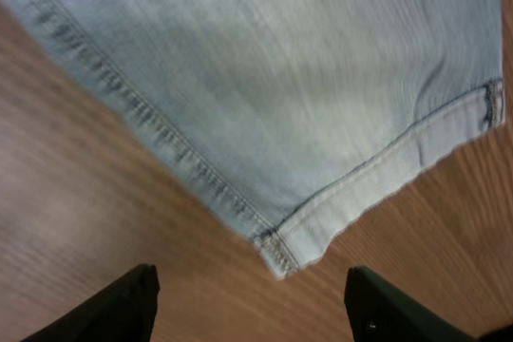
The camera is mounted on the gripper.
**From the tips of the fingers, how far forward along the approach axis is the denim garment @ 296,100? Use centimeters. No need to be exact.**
11 cm

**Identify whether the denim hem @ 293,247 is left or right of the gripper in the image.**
Right

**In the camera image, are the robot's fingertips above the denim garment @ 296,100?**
No

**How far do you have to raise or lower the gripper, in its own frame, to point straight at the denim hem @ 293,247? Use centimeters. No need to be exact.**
Down 7 cm

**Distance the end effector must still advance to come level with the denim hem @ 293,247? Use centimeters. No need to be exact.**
10 cm

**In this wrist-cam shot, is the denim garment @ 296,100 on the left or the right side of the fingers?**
Right

